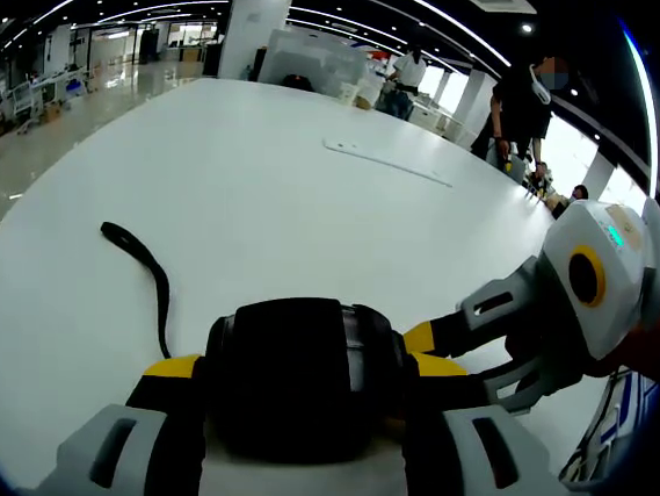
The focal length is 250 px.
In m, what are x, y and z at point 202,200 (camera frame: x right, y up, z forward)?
(-0.129, 0.049, 0.222)

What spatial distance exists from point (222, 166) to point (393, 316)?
10.22 inches

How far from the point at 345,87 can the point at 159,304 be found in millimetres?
891

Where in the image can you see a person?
(522, 98)

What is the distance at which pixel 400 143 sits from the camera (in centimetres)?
60.9

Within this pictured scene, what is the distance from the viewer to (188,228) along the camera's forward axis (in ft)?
0.630

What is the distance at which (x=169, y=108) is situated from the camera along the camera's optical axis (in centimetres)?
39.3

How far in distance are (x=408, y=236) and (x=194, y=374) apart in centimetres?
26.6

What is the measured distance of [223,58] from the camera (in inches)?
124.98

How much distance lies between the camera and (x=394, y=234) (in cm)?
28.0

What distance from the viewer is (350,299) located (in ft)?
0.641

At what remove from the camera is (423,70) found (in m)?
2.100

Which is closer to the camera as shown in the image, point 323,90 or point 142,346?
point 142,346

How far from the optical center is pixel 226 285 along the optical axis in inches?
6.63

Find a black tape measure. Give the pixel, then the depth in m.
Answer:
(299, 346), 0.071 m

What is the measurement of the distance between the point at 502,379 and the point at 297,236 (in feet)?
0.660

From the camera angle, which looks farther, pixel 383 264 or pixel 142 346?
pixel 383 264

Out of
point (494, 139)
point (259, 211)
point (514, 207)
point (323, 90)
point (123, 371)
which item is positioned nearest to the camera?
point (123, 371)

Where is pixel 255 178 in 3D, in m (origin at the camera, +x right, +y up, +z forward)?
(-0.088, 0.084, 0.276)
